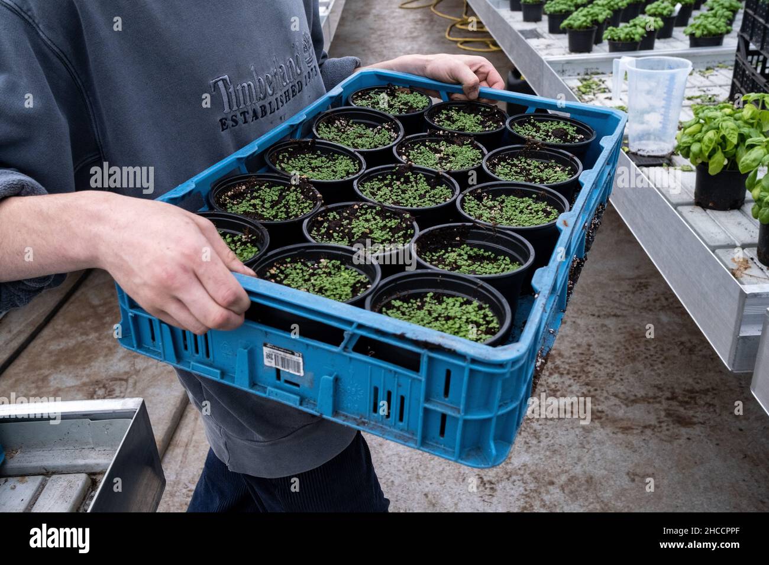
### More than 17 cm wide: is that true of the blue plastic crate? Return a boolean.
True

